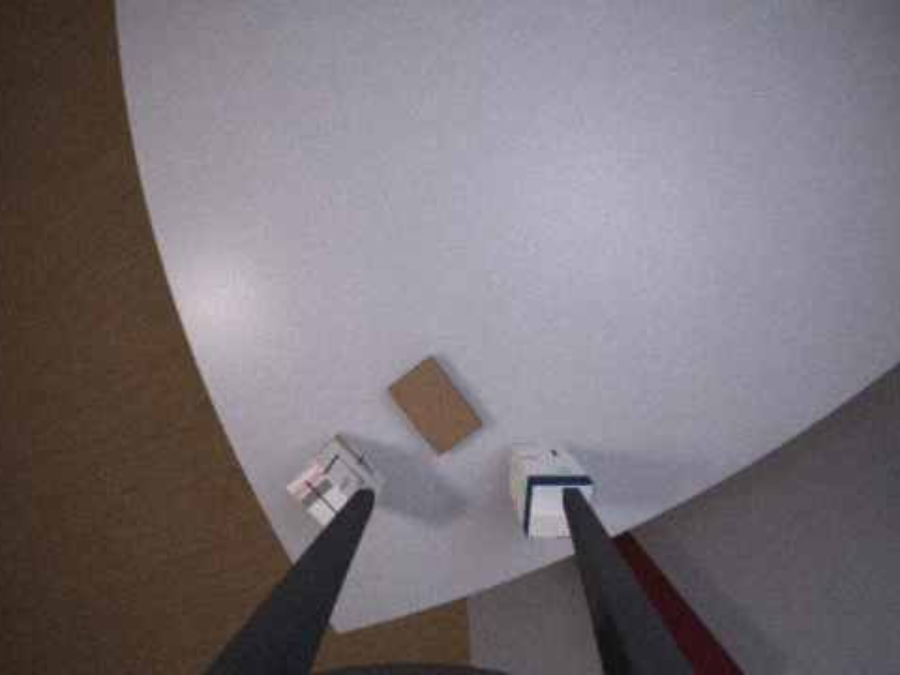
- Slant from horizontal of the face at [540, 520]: 0 degrees
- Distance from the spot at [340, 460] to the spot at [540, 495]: 12.4 cm
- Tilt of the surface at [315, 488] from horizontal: 0 degrees
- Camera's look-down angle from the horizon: 86 degrees
